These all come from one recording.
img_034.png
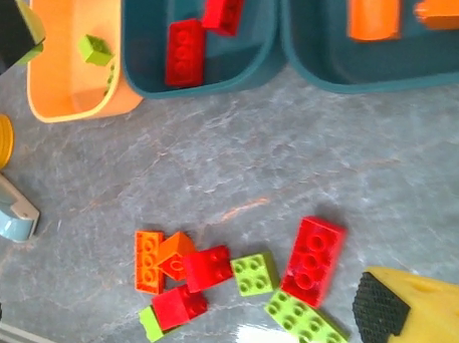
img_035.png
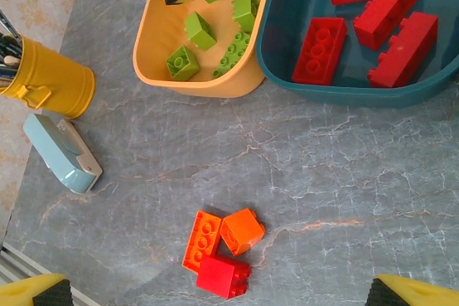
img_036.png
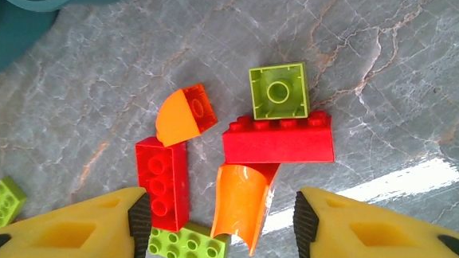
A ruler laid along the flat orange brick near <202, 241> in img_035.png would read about 2.5 in.
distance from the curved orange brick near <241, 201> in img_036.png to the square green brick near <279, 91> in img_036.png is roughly 2.9 in
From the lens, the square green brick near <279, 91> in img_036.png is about 7.4 in away.
